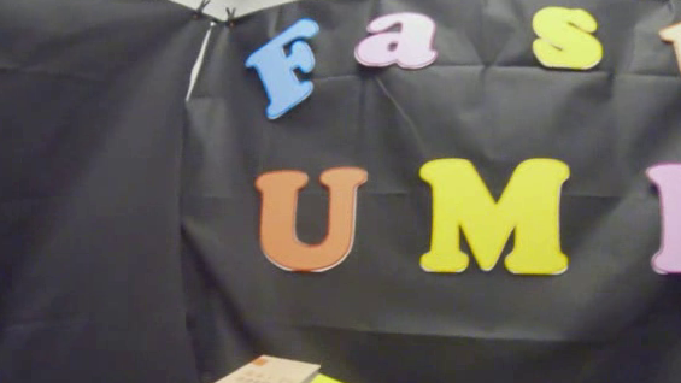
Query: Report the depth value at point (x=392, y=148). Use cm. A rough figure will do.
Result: 97
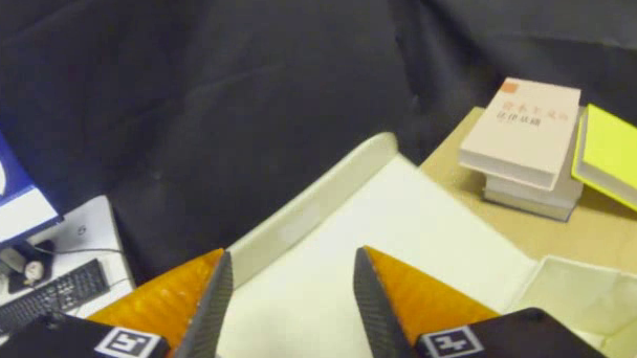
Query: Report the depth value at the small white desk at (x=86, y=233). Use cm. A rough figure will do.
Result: 65
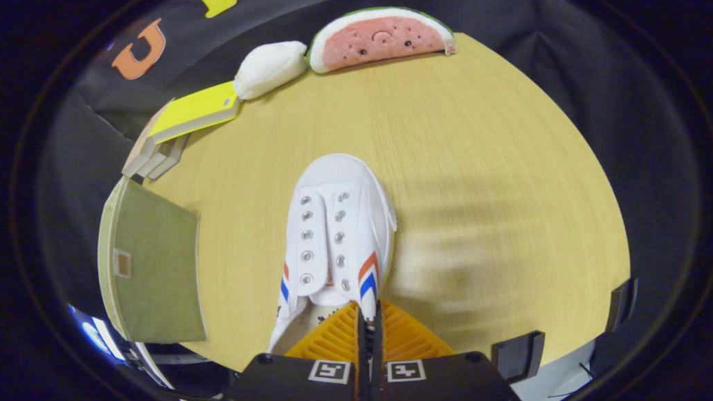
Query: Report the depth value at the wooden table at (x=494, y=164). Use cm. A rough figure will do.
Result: 21
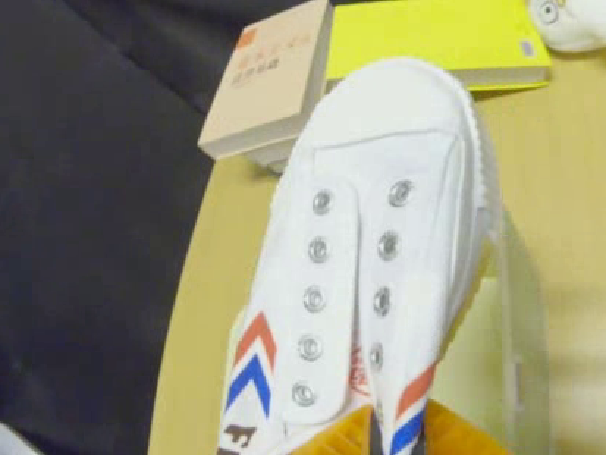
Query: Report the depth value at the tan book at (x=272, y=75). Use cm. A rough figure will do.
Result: 58
